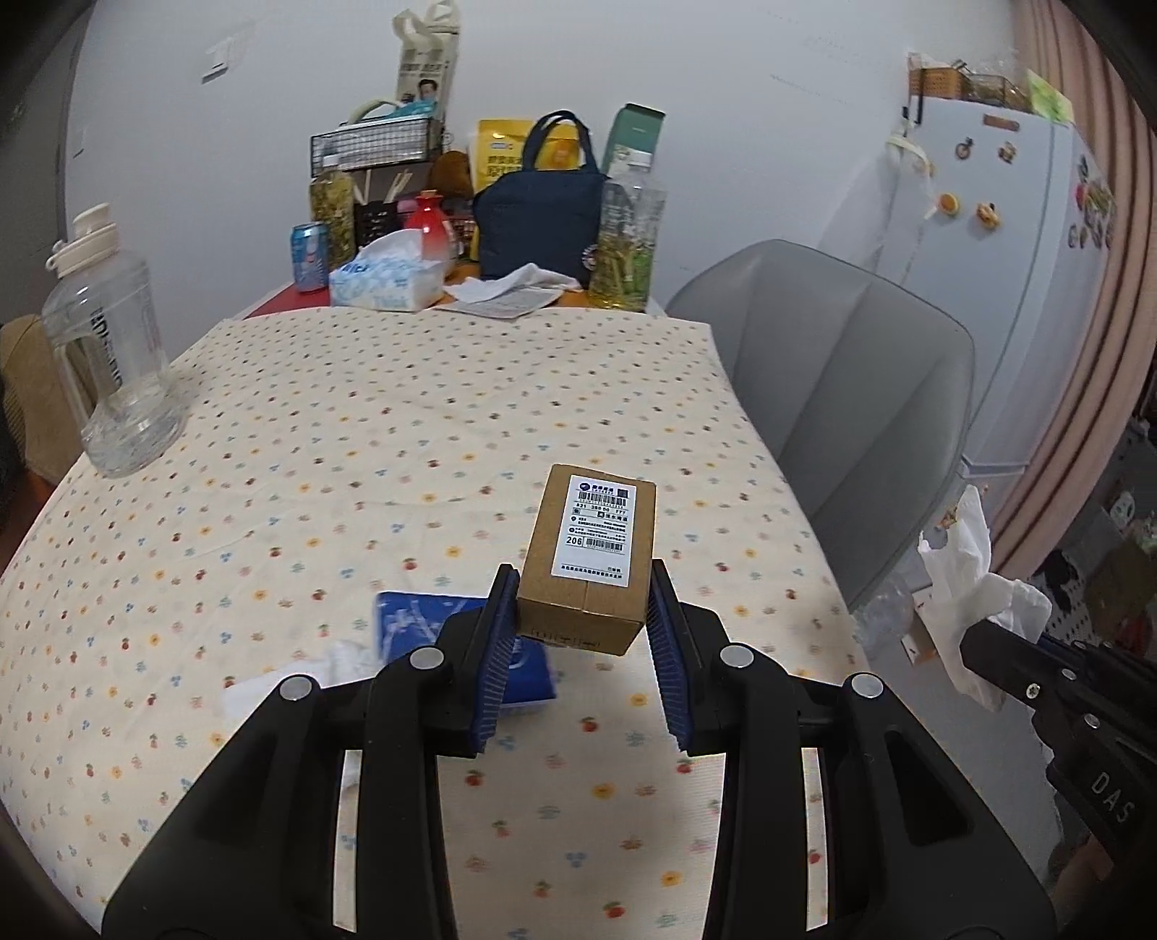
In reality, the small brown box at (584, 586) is 1.2 inches wide.
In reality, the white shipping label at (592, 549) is 0.7 inches wide.
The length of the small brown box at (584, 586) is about 1.9 inches.
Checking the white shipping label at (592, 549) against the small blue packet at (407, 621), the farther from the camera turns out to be the small blue packet.
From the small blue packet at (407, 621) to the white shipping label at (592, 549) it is 4.0 inches.
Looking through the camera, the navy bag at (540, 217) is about 22.8 inches away.
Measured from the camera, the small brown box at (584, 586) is 4.1 inches away.
